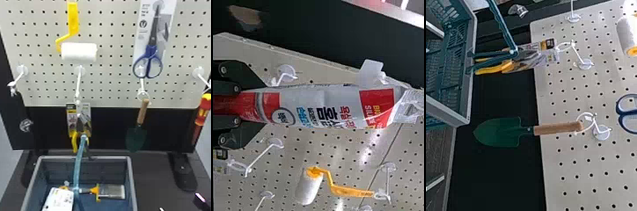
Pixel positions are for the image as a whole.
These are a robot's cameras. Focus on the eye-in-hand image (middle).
the spot at pixel (340, 130) camera distance ... 423 millimetres.
the spot at pixel (415, 128) camera distance ... 406 millimetres.
the spot at pixel (347, 155) camera distance ... 455 millimetres.
the spot at pixel (293, 194) camera distance ... 533 millimetres.
the spot at pixel (264, 35) camera distance ... 363 millimetres.
